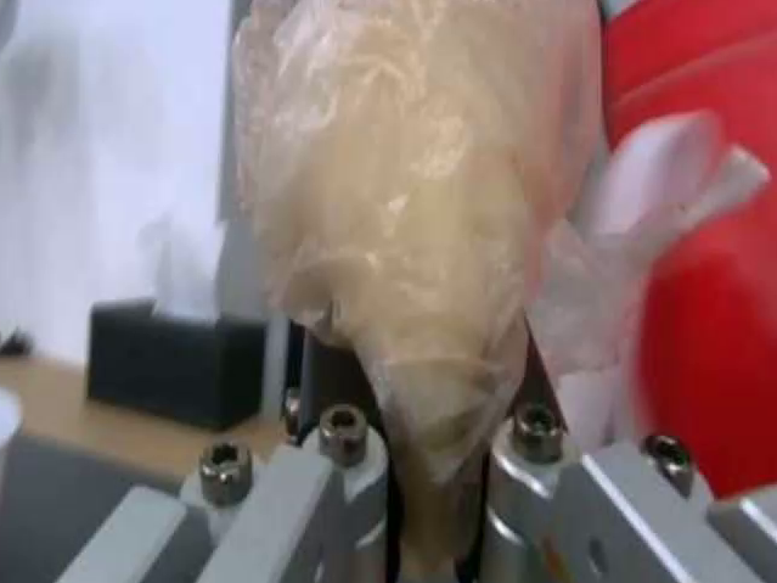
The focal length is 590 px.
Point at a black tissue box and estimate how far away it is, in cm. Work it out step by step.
Pixel: (180, 370)
Opposite edges: (89, 345), (260, 382)
Size in pixels = sqrt((260 - 89)^2 + (382 - 345)^2) = 175 px
Physical size: about 22.2 cm
Distance from the camera = focal length * physical size / size in pixels = 590 * 22.2 / 175 = 74.8 cm
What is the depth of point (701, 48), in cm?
16.8
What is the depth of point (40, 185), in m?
0.940
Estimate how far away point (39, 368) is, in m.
0.885
